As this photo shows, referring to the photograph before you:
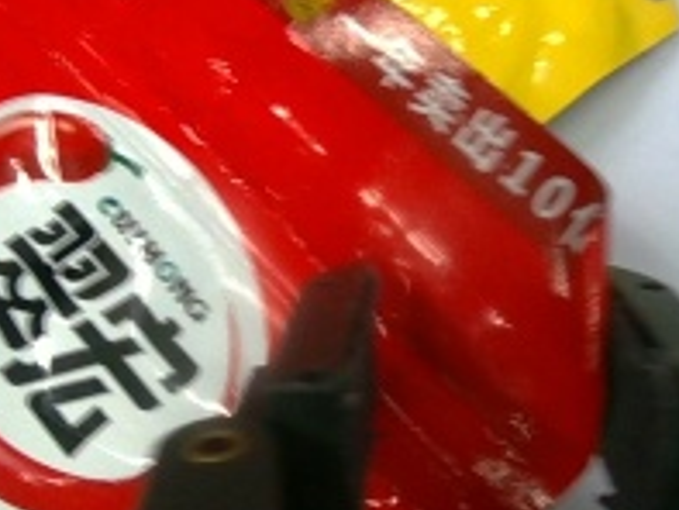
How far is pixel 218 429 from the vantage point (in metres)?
0.073

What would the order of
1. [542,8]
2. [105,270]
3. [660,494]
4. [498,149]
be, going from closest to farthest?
1. [660,494]
2. [498,149]
3. [105,270]
4. [542,8]

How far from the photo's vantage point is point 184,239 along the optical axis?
0.411 ft

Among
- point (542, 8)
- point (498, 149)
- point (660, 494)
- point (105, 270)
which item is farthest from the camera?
point (542, 8)

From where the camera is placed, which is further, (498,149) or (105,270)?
(105,270)

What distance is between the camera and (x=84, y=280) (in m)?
0.130

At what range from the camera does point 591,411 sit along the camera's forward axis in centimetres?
8.4

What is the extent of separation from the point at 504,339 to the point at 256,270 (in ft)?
0.134

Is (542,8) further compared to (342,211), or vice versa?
(542,8)

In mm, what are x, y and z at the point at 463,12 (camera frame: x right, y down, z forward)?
(28, -53, 165)

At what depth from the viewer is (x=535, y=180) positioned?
0.100m

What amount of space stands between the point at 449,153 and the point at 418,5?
2.92 inches

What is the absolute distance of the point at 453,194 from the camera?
106 millimetres

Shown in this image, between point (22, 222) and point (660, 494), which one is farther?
point (22, 222)

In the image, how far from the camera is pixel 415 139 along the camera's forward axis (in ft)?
0.358

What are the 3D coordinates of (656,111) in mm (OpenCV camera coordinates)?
(72, -32, 165)

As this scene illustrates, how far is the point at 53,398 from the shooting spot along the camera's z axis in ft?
0.414

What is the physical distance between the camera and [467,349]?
104 mm

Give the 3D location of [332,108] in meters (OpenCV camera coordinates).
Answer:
(-0.001, -0.022, 0.116)

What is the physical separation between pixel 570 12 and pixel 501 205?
78mm

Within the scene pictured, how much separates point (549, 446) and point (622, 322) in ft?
0.059
